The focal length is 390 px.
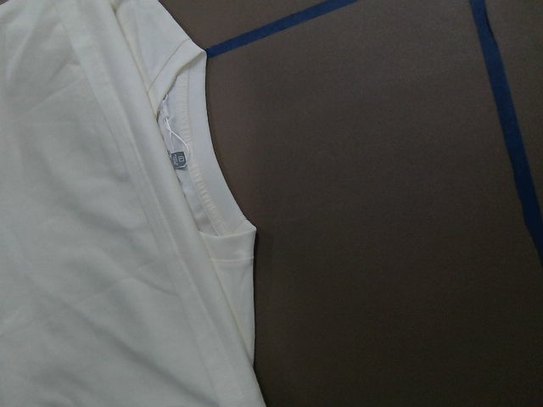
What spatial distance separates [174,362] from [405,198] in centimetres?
22.7

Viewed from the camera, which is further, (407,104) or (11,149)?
(11,149)

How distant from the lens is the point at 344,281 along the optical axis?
11.18 inches

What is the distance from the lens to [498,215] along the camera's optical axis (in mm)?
253

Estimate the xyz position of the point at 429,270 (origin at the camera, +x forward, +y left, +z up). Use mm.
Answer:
(264, -106, -46)

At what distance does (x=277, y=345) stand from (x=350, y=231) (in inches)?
4.09

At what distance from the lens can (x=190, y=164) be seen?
1.098 ft

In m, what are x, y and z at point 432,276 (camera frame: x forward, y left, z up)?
(0.264, -0.107, -0.050)

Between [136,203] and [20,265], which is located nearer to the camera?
[136,203]

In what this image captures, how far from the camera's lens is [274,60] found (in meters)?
0.32

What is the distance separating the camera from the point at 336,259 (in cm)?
28.7

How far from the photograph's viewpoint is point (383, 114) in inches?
11.20

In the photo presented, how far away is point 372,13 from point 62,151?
315 millimetres

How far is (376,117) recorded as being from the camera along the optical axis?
0.29 meters

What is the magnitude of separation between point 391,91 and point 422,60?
2.9 cm

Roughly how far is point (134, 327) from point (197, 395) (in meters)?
0.08

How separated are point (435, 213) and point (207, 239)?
176 mm

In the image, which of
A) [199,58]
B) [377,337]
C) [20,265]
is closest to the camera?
[377,337]

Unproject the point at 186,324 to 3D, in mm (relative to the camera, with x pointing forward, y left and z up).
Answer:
(326, 72, -101)

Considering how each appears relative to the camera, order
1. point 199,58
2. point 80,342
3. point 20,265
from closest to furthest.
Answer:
point 199,58
point 80,342
point 20,265

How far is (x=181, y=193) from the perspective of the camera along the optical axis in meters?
0.34

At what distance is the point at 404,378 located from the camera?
0.26 meters
